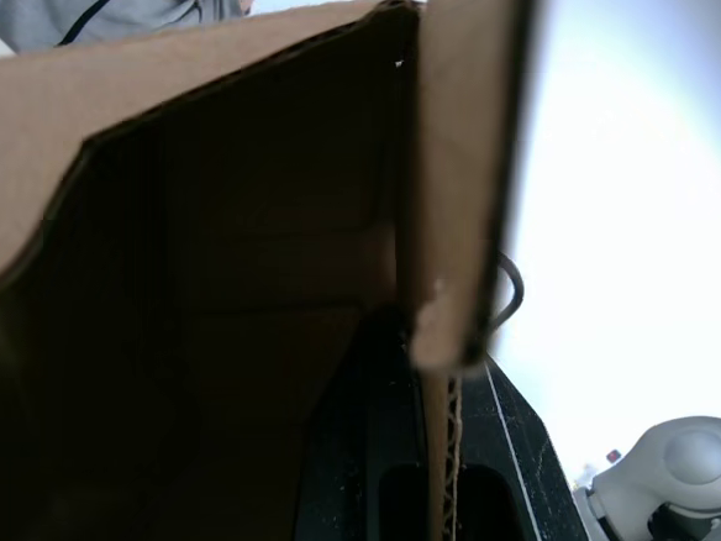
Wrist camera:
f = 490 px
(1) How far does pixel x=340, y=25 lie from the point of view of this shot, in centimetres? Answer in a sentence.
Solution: Pixel x=340, y=25 is at a depth of 5.6 centimetres.
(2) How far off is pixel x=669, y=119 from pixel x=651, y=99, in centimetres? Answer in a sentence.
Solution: The distance separating pixel x=651, y=99 and pixel x=669, y=119 is roughly 4.6 centimetres.
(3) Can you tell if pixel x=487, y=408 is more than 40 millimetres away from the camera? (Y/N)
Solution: Y
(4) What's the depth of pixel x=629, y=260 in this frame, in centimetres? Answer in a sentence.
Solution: From where the picture was taken, pixel x=629, y=260 is about 84.0 centimetres away.
